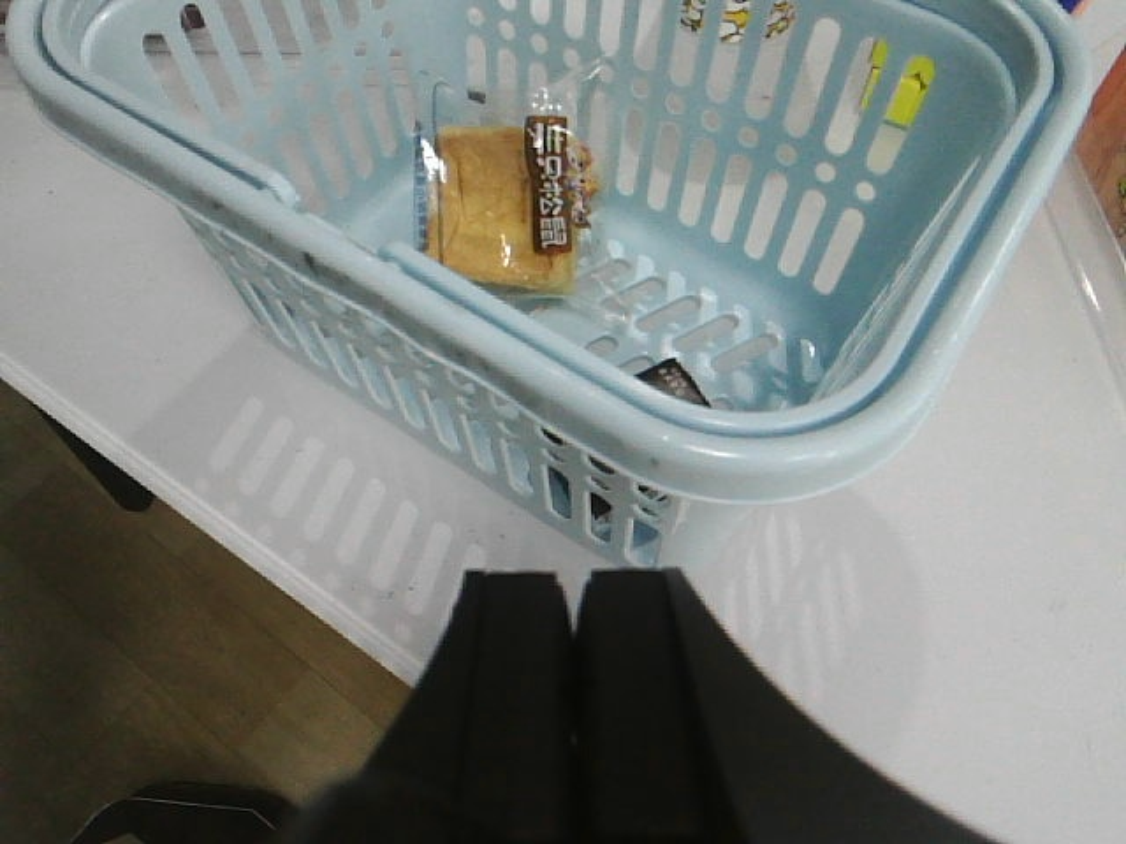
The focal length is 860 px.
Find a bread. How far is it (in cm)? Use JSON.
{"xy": [479, 227], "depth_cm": 41.0}
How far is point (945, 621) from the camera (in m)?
0.374
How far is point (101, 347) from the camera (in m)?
0.440
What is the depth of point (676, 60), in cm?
38.6
